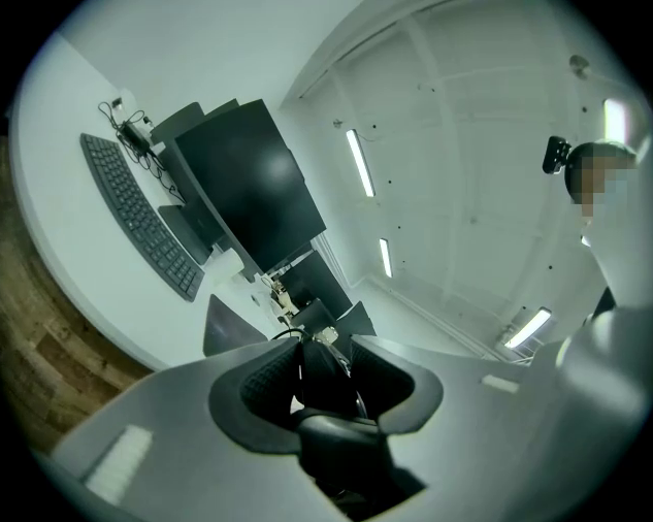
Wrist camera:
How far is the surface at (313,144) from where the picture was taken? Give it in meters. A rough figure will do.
3.0
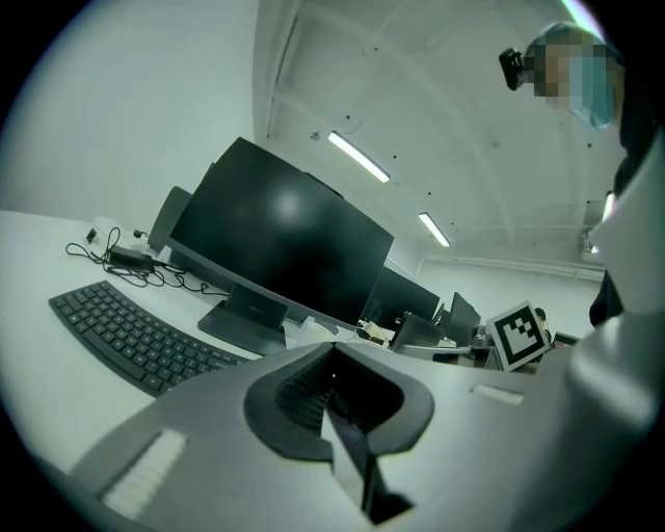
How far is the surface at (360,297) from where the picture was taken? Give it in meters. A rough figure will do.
0.4
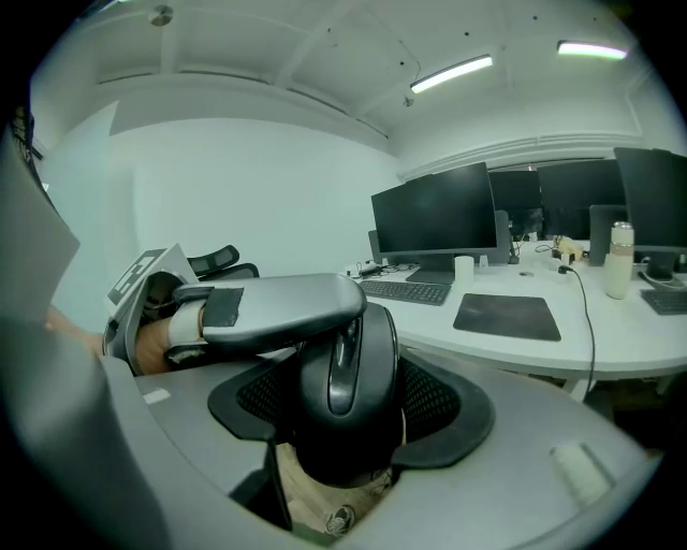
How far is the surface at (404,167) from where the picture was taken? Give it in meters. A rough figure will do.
3.1
